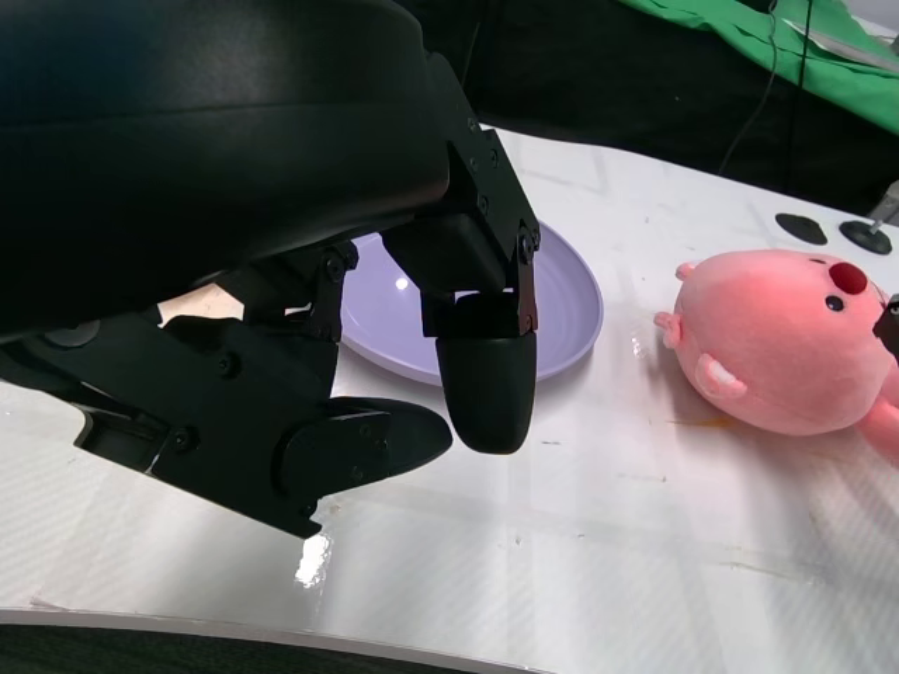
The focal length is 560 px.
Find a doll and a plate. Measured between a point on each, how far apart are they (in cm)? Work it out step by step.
Doll: at (787, 344), depth: about 28.7 cm
Plate: at (562, 301), depth: about 37.3 cm
Difference across the image: about 10.5 cm
Depth difference = 37.3 - 28.7 = 8.6 cm
Straight-line distance = sqrt(difference across the image^2 + depth difference^2) = sqrt(10.5^2 + 8.6^2) = 13.6 cm
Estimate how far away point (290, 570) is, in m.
0.225
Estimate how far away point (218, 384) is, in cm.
9.1
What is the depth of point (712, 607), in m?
0.260
